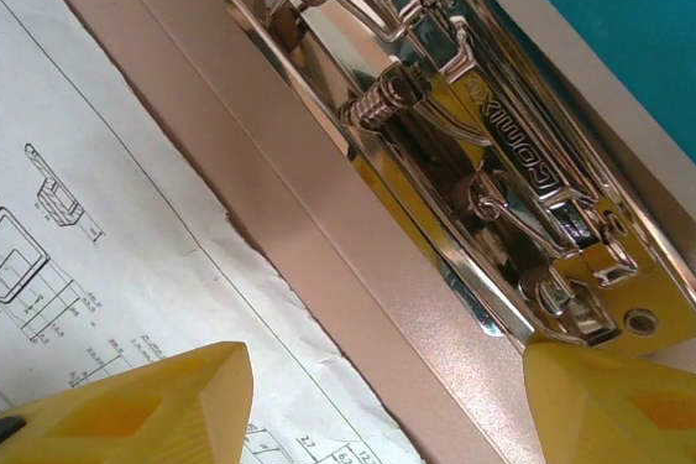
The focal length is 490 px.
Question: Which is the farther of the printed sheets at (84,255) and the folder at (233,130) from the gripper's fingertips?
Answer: The printed sheets

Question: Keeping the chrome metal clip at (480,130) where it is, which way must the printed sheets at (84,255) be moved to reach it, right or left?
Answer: Right

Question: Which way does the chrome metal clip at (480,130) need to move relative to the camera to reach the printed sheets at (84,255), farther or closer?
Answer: Farther

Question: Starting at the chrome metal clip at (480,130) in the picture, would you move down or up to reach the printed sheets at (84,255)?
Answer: Down

